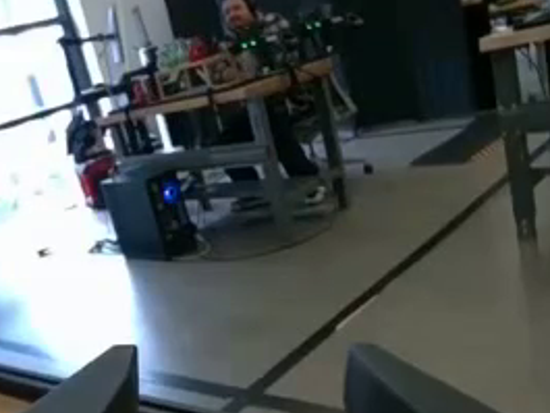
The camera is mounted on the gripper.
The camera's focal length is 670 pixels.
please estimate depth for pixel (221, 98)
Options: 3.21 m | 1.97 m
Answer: 3.21 m
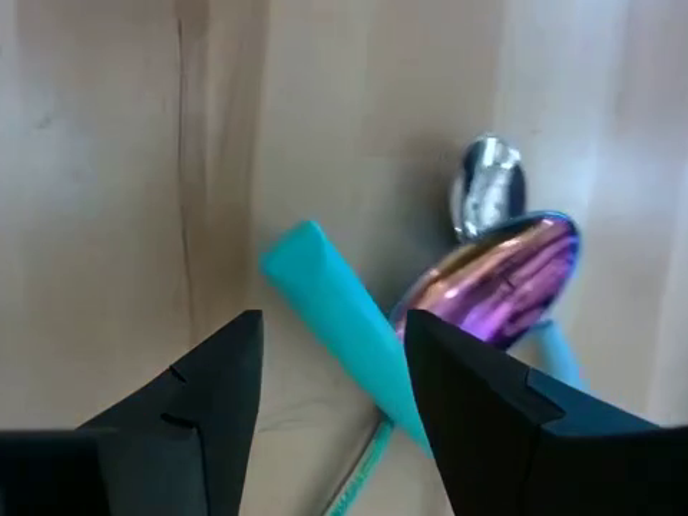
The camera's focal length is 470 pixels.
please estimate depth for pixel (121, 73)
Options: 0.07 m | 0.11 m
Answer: 0.11 m
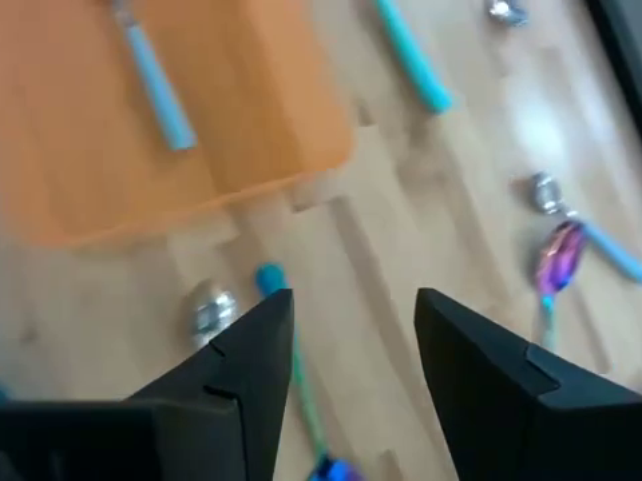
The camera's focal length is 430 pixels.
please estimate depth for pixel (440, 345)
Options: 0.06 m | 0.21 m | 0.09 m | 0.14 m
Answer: 0.09 m
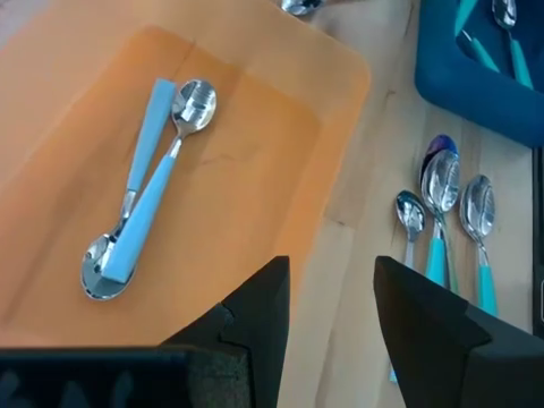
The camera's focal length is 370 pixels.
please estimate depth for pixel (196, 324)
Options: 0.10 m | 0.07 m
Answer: 0.07 m
